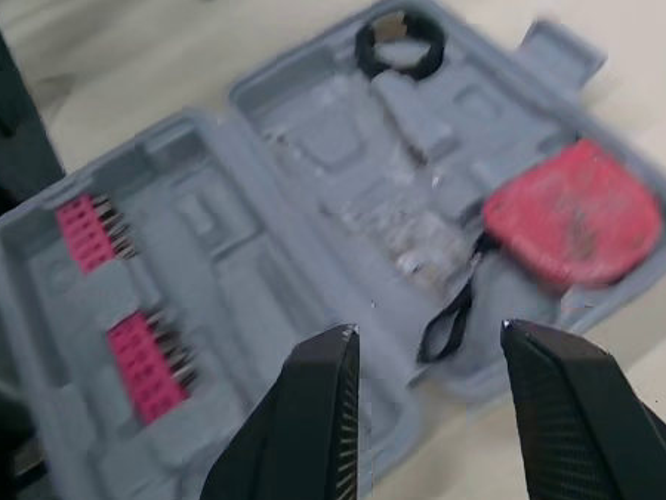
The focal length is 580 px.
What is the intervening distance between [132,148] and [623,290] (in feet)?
0.748

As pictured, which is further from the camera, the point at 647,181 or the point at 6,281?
the point at 6,281

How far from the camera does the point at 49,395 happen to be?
0.227 meters

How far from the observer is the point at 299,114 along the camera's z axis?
1.006 ft

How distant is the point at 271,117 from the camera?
1.023 ft

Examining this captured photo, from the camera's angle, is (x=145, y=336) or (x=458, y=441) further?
(x=145, y=336)

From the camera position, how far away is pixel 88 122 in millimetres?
364

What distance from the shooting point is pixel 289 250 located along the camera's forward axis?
0.247m

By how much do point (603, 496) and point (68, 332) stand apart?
251 millimetres

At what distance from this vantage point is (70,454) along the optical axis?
0.212m

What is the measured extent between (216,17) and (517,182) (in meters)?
0.250

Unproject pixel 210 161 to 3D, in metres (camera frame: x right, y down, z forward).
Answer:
(-0.060, -0.044, 0.297)

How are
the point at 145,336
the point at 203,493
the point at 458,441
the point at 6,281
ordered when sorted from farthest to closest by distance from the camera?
the point at 6,281, the point at 145,336, the point at 458,441, the point at 203,493

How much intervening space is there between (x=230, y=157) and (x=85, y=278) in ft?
0.280

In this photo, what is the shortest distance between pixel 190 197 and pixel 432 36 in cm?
14.6

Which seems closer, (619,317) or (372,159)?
(619,317)

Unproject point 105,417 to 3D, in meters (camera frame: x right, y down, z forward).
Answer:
(-0.086, 0.064, 0.223)

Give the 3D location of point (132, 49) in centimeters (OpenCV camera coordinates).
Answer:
(-13.0, -13.0, 39.3)

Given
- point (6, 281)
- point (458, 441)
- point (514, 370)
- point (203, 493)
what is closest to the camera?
point (203, 493)

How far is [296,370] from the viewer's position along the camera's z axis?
0.257ft

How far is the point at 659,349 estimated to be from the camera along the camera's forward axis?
196 mm

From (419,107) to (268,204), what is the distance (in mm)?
85

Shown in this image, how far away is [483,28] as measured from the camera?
31.6 centimetres
